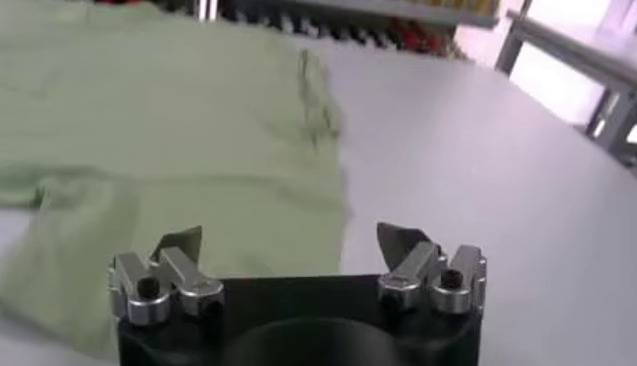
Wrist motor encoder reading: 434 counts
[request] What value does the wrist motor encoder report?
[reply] 434 counts
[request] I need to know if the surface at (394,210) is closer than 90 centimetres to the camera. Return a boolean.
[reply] True
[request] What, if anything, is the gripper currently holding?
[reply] Nothing
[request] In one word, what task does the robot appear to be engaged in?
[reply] Folding
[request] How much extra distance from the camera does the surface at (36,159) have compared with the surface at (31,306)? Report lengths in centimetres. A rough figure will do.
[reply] The surface at (36,159) sits 11 centimetres further back.
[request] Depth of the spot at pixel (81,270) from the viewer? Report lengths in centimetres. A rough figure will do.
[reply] I'd estimate 30 centimetres.
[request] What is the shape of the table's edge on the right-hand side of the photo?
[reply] The edge of the table is curved.
